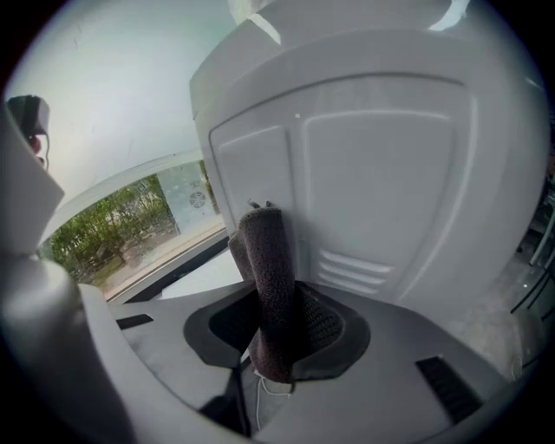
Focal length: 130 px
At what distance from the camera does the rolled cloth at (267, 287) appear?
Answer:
3.5in
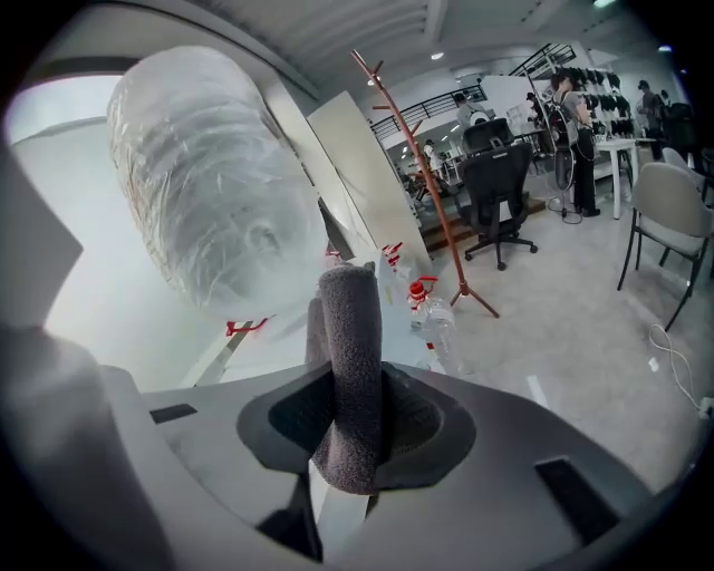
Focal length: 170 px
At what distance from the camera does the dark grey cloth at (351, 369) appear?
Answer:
3.4in
